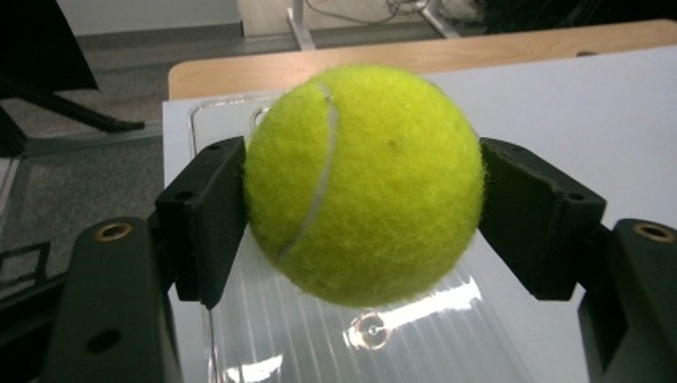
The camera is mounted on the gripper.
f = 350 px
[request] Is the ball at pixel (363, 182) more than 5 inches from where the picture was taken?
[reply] no
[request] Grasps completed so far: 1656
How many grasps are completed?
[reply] So far, 1656 grasps have been completed.
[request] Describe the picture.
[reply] A robot gripper holds a yellow-green tennis ball above a clear plastic tray on a white surface with a wooden edge.
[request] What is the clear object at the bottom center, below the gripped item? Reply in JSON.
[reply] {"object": "clear plastic tray"}
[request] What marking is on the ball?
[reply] A curved pale seam line
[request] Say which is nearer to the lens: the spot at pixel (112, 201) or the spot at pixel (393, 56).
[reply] It looks like the spot at pixel (393, 56) is nearer.
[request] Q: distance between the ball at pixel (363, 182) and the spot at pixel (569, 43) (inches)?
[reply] That's roughly 23.5 inches.
